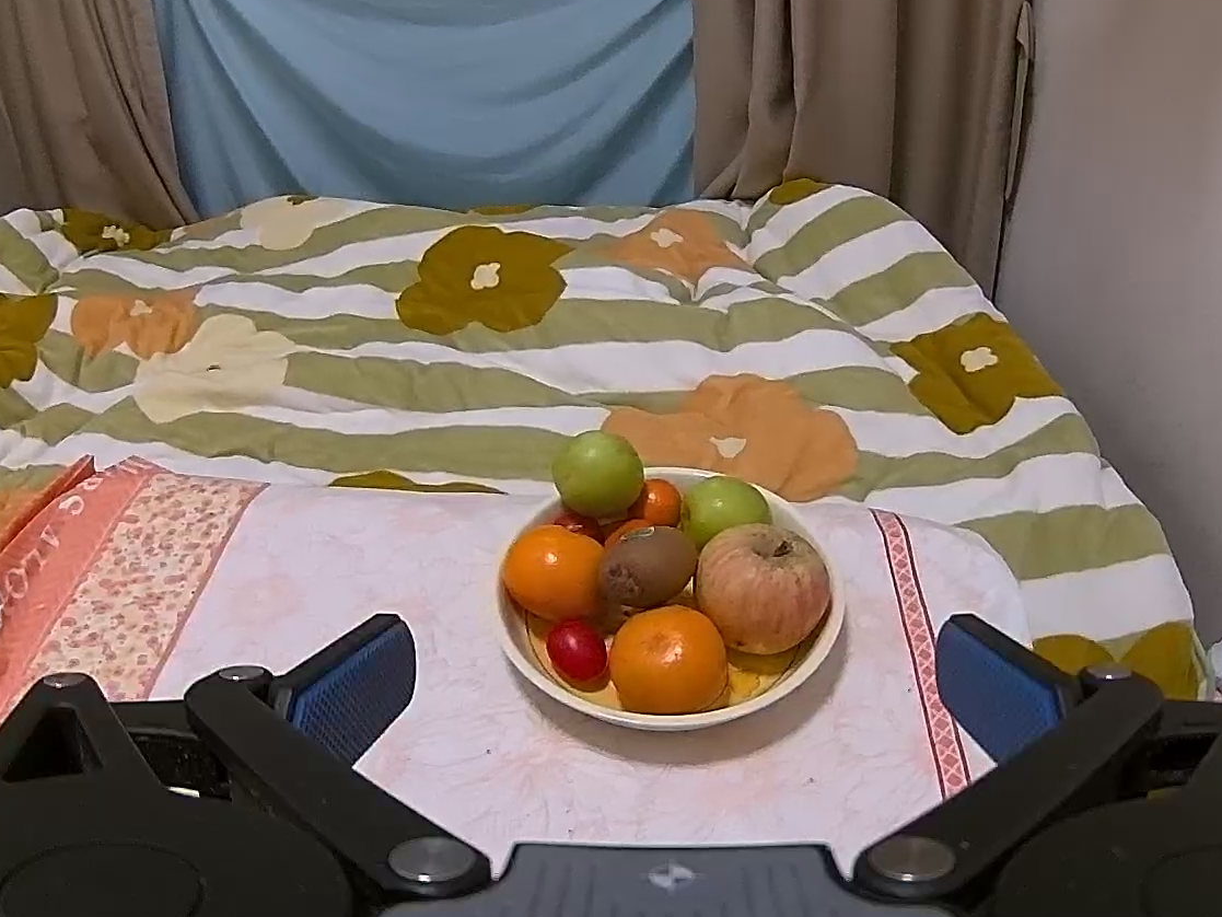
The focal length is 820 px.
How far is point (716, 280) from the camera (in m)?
1.204
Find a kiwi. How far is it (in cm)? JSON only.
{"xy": [649, 569], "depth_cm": 40.8}
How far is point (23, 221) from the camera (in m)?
1.124
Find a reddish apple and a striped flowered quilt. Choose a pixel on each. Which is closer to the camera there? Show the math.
Reddish apple: pixel (764, 589), depth ≈ 40.2 cm
Striped flowered quilt: pixel (483, 348), depth ≈ 103.1 cm
Compare the depths: 40.2 < 103.1
Answer: reddish apple
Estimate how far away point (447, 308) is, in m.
1.099
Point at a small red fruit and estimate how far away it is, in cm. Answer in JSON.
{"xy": [578, 651], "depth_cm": 41.8}
